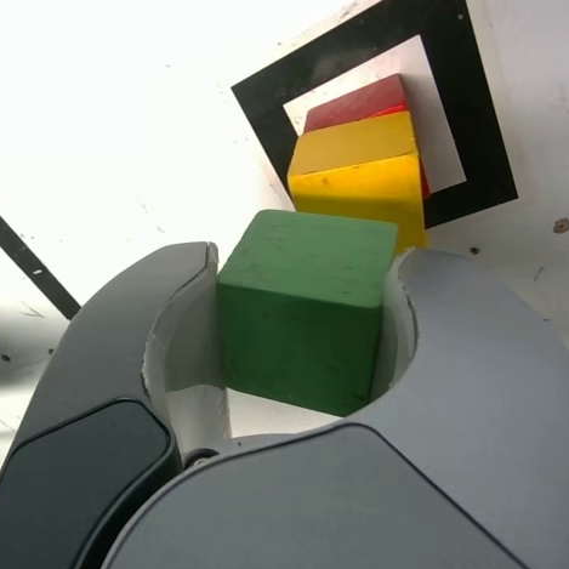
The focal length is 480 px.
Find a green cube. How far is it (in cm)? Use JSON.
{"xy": [311, 306], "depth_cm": 10.3}
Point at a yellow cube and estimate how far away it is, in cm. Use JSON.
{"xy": [360, 178], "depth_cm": 14.9}
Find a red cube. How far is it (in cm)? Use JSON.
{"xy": [360, 103], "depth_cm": 19.0}
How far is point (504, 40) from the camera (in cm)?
18.4
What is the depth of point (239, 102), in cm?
22.2
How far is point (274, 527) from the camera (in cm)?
5.3
